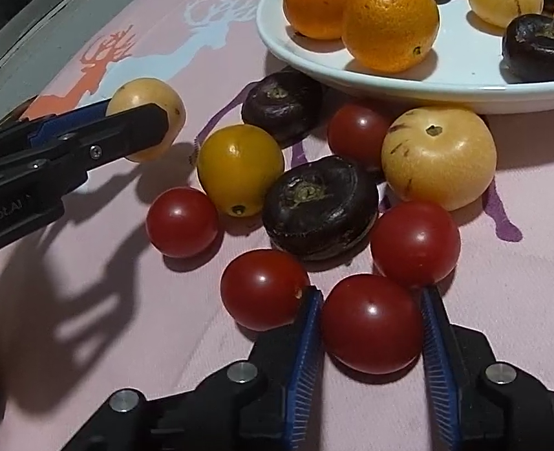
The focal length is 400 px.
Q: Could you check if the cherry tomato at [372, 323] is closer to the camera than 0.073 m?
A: No
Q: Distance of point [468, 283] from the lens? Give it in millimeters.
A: 121 mm or so.
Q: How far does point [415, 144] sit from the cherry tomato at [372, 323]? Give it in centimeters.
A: The distance is about 6.1 cm.
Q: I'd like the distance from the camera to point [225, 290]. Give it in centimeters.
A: It's roughly 13.2 cm from the lens.
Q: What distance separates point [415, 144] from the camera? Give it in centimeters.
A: About 12.4 cm.
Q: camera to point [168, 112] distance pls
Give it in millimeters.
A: Looks like 177 mm.
